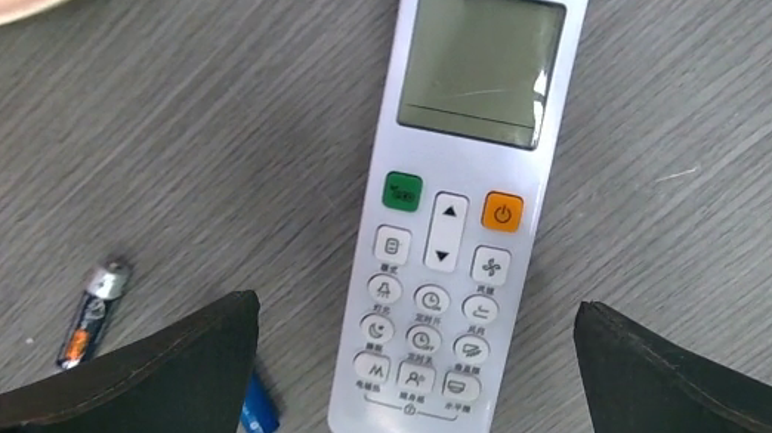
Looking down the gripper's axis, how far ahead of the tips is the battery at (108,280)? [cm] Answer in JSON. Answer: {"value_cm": 2.1}
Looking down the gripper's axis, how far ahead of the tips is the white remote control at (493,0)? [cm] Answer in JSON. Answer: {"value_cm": 5.5}
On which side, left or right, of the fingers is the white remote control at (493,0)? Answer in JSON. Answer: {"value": "right"}
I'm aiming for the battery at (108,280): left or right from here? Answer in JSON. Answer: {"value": "left"}
